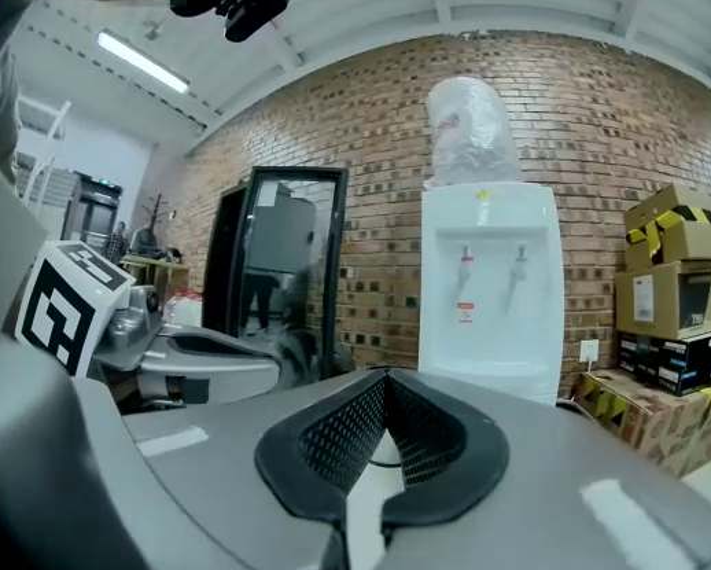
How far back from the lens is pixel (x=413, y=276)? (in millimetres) Approx. 829 mm
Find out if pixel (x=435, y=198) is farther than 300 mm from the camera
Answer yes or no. Yes
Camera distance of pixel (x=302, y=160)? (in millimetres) Approx. 1188 mm
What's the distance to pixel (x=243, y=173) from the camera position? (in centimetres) Approx. 149.3 cm
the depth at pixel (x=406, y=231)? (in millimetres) Approx. 853 mm
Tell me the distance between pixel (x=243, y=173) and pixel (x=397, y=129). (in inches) Approx. 50.9 in
